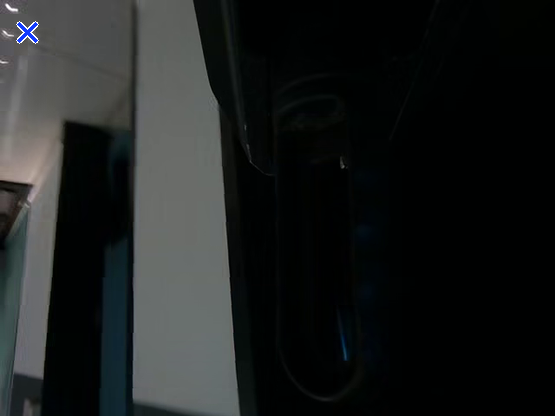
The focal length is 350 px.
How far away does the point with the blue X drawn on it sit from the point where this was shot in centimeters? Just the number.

91.9

